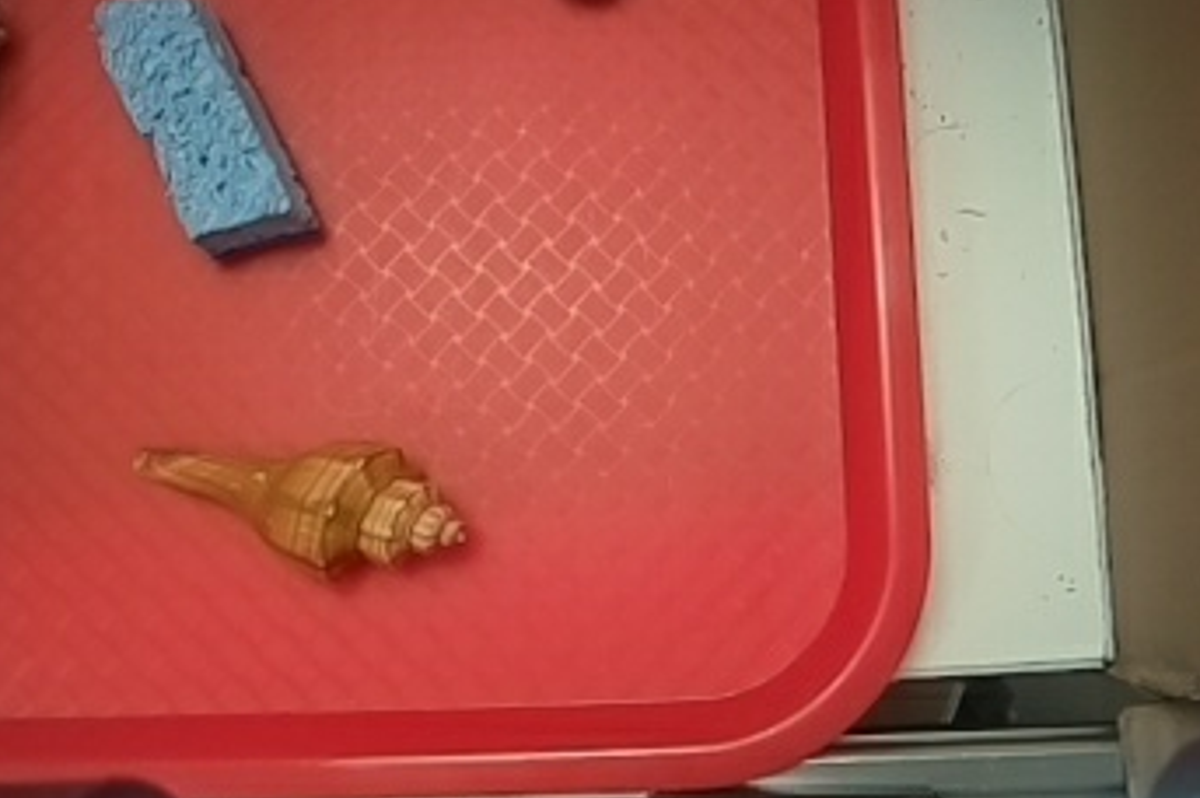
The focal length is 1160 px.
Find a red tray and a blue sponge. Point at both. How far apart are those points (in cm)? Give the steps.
Red tray: pixel (613, 631), depth: about 27.7 cm
Blue sponge: pixel (204, 117), depth: about 26.9 cm
Offset in the image plane: about 15.5 cm
Depth offset = 27.7 - 26.9 = 0.8 cm
Distance = sqrt(offset in the image plane^2 + depth offset^2) = sqrt(15.5^2 + 0.8^2) = 15.5 cm
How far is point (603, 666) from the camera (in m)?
0.277
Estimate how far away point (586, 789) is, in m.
0.267
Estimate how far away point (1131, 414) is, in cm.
26.3
